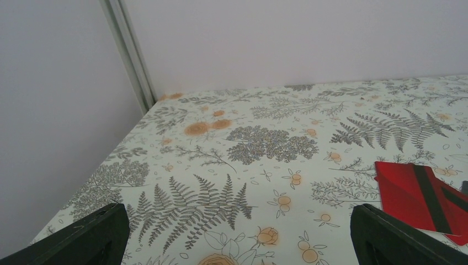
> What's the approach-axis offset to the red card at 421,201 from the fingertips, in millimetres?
It's 106mm.
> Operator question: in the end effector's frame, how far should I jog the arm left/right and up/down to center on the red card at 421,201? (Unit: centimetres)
Go 17.4cm to the right and 8.3cm down.
